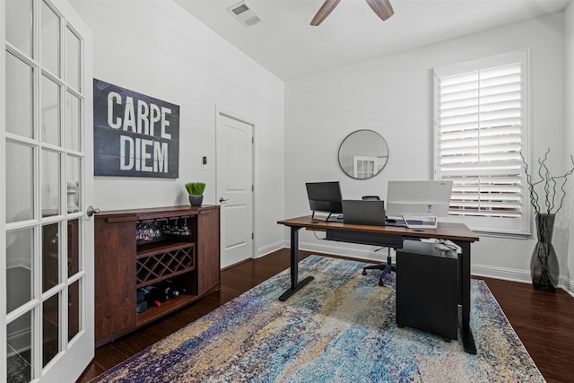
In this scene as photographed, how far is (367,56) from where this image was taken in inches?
149

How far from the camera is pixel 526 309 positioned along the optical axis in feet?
7.57

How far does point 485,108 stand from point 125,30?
13.1 ft

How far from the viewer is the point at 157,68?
2.59m

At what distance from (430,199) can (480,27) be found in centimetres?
252

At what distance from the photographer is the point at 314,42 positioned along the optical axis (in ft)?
11.3

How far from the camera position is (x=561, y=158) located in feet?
9.28

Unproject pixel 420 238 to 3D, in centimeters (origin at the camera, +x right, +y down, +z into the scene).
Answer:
(105, 37, 203)

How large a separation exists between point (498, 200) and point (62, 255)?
413 cm

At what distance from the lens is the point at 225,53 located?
11.2 ft

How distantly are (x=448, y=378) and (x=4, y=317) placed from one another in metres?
2.14

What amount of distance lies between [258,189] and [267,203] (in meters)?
0.33

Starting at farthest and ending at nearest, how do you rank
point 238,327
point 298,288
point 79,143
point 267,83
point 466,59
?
point 267,83, point 466,59, point 298,288, point 238,327, point 79,143

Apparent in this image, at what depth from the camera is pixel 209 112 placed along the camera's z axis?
3.21m

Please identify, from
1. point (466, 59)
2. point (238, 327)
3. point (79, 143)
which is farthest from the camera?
point (466, 59)

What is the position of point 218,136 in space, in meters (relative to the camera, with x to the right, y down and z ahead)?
(-0.89, -0.71, 3.34)

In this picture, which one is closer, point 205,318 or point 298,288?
point 205,318

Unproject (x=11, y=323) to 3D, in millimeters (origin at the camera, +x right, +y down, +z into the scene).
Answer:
(-1129, 540, 1051)

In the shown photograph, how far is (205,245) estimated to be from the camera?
255 centimetres

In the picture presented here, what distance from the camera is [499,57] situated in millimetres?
3078

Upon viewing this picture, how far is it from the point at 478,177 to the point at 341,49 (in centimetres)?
246

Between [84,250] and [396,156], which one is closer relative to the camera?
[84,250]
